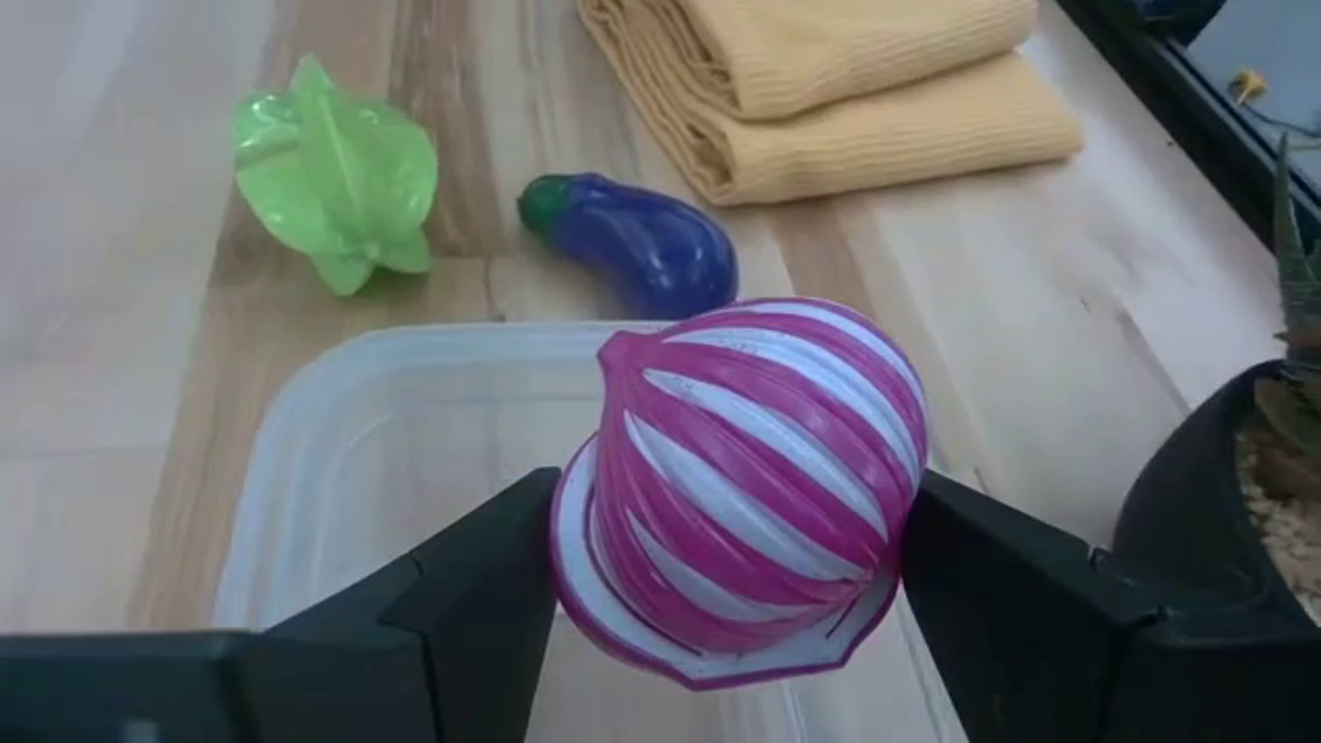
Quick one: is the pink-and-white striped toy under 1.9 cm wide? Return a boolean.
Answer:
False
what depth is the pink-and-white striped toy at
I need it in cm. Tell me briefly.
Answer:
7.9 cm.
